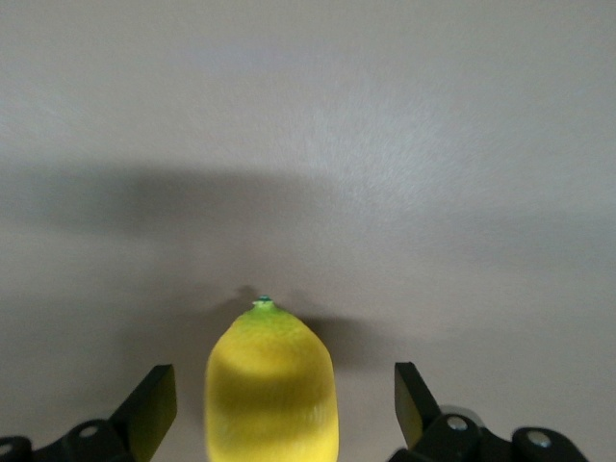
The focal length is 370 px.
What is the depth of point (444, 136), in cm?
18.5
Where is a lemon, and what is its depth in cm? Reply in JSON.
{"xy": [270, 389], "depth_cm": 14.0}
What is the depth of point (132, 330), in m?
0.189
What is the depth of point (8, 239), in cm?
17.8
